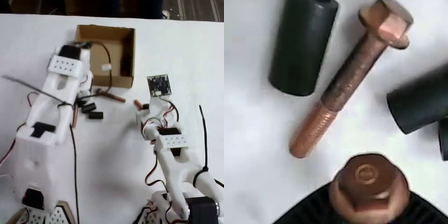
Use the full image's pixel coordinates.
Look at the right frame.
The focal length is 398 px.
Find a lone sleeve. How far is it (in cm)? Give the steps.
Position in the image: (303, 39)
Endpoints: (276, 34), (326, 49)
Span in the image = √((326 − 276)² + (49 − 34)²) = 52 px
Physical span ≈ 1.7 cm
Depth = focal length × physical span / span in the image = 398 × 1.7 / 52 = 13.0 cm
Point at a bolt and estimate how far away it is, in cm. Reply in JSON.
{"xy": [367, 193], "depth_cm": 10.9}
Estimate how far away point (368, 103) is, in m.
0.170
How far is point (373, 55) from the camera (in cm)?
14.6
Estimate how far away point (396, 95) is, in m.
0.150
